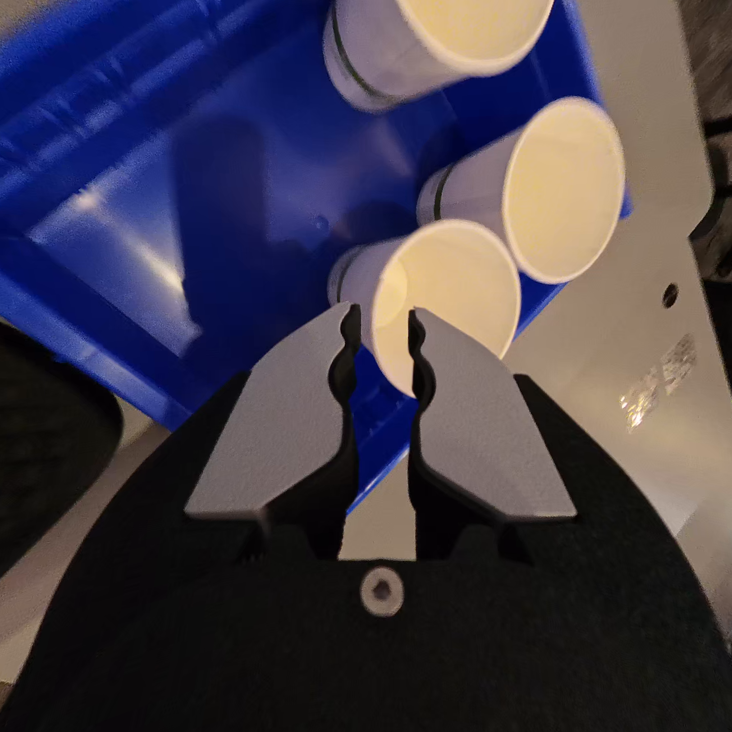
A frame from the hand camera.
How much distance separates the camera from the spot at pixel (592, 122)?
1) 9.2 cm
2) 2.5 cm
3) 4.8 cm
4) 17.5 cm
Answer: 4
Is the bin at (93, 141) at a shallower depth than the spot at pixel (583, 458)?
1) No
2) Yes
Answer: 1
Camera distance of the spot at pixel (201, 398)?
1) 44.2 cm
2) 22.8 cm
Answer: 2
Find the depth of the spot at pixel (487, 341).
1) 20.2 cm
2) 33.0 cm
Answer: 1
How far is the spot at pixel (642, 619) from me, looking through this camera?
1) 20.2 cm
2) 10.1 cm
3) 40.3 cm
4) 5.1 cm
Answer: 4
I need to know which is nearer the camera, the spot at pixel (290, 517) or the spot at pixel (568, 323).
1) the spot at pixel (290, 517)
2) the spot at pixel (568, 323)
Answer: 1
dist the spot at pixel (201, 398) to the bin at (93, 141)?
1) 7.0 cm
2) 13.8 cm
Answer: 2
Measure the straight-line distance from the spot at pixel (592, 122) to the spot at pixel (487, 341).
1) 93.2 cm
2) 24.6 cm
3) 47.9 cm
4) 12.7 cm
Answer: 4
